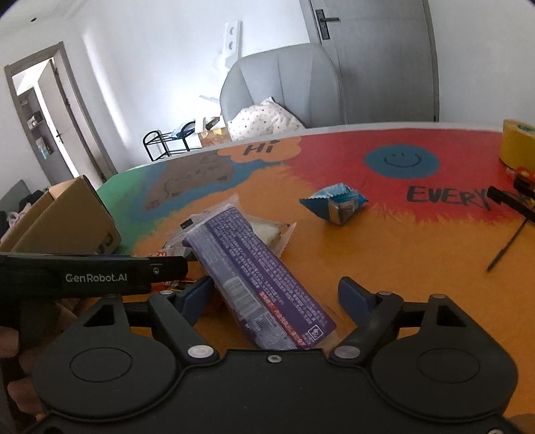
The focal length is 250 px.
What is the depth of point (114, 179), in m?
0.53
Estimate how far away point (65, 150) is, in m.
2.53
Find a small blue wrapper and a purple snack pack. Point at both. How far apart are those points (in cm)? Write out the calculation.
Small blue wrapper: at (333, 204), depth ≈ 18.9 cm
Purple snack pack: at (277, 314), depth ≈ 12.3 cm
Gap in the image plane ≈ 7.5 cm
Depth gap = 18.9 - 12.3 = 6.6 cm
Total distance = √(gap in the image plane² + depth gap²) = √(7.5² + 6.6²) = 10.0 cm
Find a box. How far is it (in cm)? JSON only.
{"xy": [69, 220], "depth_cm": 20.1}
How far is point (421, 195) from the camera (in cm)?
21.7
